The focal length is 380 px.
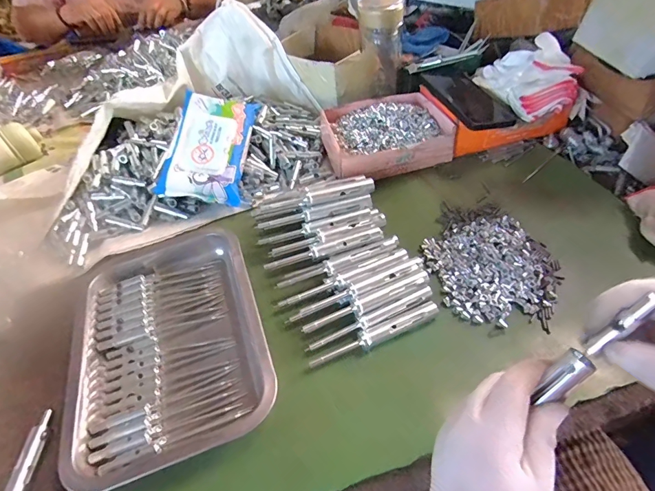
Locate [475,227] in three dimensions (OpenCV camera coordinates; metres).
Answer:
(0.184, -0.023, 0.479)

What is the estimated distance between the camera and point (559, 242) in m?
0.47

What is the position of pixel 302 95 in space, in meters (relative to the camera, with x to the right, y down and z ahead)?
(-0.045, -0.270, 0.690)

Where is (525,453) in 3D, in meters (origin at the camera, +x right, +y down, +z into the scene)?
(0.123, 0.129, 0.239)

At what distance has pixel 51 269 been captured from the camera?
1.654 ft

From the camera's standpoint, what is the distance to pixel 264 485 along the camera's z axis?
31.6cm

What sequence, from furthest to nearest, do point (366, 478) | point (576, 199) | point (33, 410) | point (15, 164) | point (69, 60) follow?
point (69, 60) → point (15, 164) → point (576, 199) → point (33, 410) → point (366, 478)

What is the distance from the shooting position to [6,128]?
65.2 centimetres

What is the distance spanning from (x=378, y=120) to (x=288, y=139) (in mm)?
143

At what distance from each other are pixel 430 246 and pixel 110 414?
383mm

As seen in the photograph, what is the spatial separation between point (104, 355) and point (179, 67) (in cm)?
48.5

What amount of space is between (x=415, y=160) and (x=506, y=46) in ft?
1.14

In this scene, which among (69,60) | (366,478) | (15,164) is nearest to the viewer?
(366,478)

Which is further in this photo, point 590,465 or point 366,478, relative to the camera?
point 590,465

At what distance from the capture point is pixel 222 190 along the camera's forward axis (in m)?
0.53

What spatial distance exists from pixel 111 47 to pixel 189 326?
90.6 centimetres

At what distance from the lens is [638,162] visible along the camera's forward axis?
49.5 centimetres

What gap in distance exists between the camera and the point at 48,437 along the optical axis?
14.32 inches

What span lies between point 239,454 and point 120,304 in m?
0.23

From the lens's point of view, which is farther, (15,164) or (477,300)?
(15,164)

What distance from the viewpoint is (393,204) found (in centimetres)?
50.2

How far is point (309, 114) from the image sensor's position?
678 mm

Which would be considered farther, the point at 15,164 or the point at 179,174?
the point at 15,164
